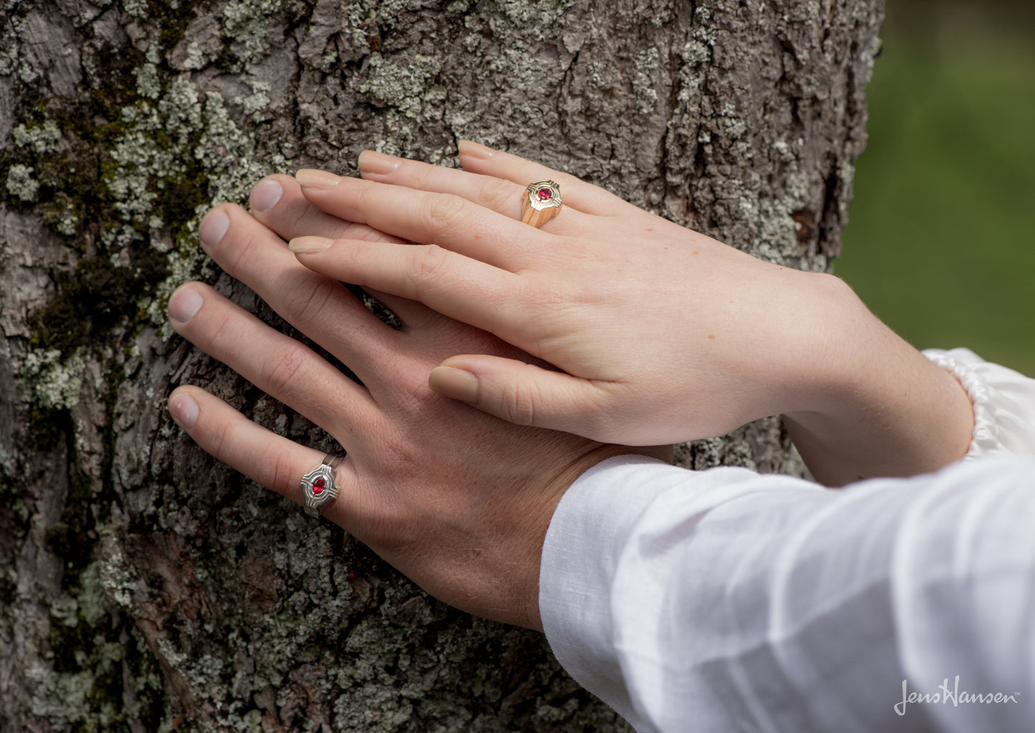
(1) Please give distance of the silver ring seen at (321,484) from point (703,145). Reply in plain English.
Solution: Straight line: 18.3 cm.
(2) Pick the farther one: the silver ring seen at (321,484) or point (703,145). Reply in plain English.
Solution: My answer is point (703,145).
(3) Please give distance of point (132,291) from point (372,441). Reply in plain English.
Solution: I'd say 10.7 cm.
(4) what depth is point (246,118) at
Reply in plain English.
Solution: The camera is 28.0 cm from point (246,118).
